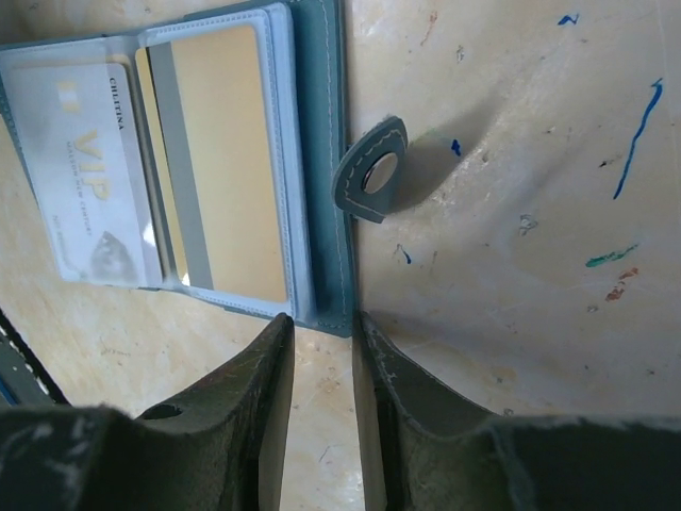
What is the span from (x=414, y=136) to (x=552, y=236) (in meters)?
0.043

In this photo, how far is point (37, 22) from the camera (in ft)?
0.657

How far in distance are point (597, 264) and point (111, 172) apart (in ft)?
0.544

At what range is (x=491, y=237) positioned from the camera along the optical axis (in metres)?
0.120

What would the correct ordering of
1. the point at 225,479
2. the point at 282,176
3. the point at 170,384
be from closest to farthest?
the point at 225,479
the point at 282,176
the point at 170,384

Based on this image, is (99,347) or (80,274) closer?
(80,274)

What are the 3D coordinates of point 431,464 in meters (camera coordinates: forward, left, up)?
(0.046, -0.009, -0.021)

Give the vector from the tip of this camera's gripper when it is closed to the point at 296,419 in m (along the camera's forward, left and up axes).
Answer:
(0.036, 0.012, -0.045)

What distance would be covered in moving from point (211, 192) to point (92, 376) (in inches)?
7.56

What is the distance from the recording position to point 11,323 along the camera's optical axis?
1.080 feet

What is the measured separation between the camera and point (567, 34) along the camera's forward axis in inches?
3.85

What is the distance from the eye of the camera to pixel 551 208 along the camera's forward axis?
0.110 meters

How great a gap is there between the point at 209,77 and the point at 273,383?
3.77 inches

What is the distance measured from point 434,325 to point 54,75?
0.536 ft

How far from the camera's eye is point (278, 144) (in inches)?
5.33

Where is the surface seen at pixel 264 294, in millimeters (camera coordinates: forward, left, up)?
(157, 26, -13)

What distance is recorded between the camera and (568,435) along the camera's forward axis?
0.033 meters

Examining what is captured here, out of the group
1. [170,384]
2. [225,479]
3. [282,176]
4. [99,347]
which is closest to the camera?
[225,479]

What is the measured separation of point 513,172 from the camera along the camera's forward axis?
112 mm

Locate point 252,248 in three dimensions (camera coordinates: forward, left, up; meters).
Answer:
(0.153, 0.029, 0.002)

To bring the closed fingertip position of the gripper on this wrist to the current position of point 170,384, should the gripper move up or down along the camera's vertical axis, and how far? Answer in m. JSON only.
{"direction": "down", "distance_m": 0.044}

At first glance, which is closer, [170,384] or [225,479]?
[225,479]

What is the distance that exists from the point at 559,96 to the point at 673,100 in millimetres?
21

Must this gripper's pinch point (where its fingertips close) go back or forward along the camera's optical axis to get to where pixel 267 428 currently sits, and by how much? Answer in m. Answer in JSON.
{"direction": "back", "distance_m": 0.057}

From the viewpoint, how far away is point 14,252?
0.289m

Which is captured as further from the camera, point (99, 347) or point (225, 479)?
point (99, 347)

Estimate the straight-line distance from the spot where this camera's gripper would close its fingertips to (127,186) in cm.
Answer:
9.3
